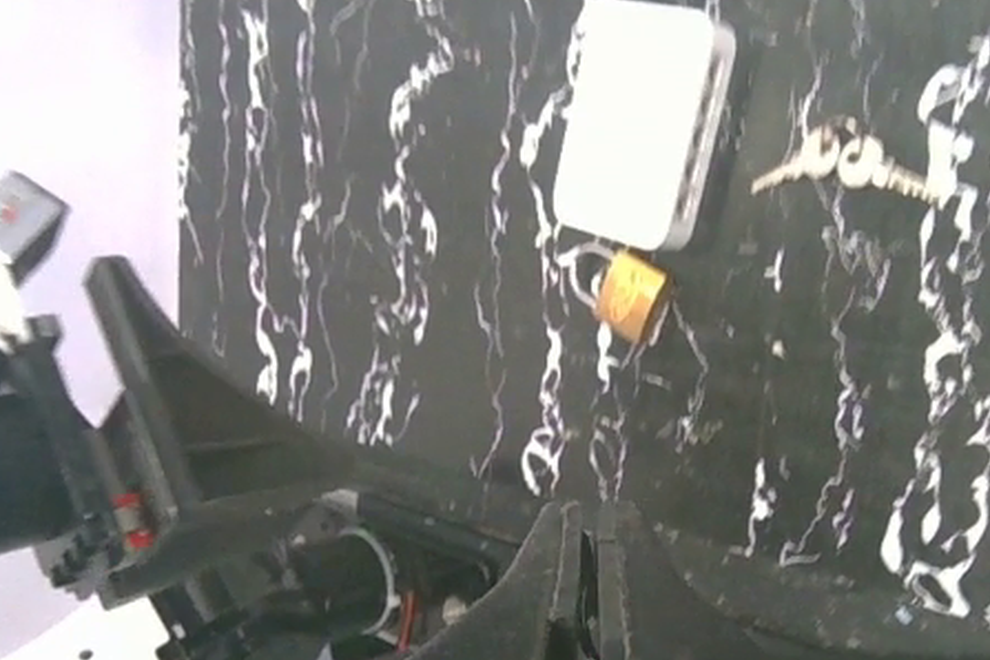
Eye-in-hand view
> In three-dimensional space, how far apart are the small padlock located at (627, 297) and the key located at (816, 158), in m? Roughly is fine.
Straight line: 0.11 m.
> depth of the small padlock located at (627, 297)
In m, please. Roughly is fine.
Looks like 0.46 m.
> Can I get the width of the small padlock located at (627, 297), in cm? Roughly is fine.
About 4 cm, judging by the image.
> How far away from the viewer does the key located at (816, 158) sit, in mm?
410 mm.
